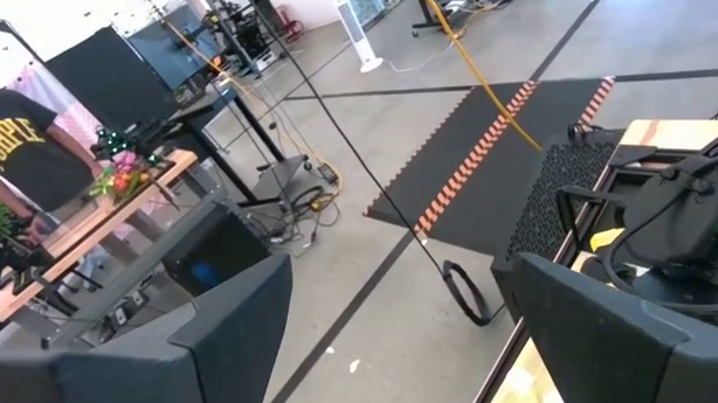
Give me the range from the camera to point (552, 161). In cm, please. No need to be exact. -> 121 cm, roughly.
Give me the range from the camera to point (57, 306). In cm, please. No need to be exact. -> 233 cm, roughly.
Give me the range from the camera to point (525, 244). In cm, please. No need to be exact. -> 102 cm, roughly.
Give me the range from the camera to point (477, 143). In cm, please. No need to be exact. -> 249 cm, roughly.
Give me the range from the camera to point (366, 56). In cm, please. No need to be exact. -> 477 cm, roughly.
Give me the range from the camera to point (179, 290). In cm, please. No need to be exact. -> 281 cm, roughly.
